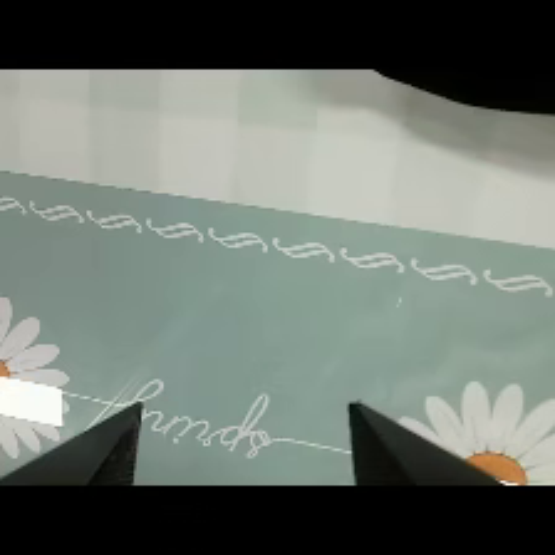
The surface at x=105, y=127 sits 30.9 cm from the camera.
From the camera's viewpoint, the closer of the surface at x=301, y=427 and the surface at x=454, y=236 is the surface at x=454, y=236.
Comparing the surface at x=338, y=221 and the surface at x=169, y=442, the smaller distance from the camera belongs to the surface at x=338, y=221.
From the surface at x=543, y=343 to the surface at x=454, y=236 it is 7.4 cm.
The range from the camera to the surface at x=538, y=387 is 30.6 cm.
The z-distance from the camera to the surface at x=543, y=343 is 29.9 cm.
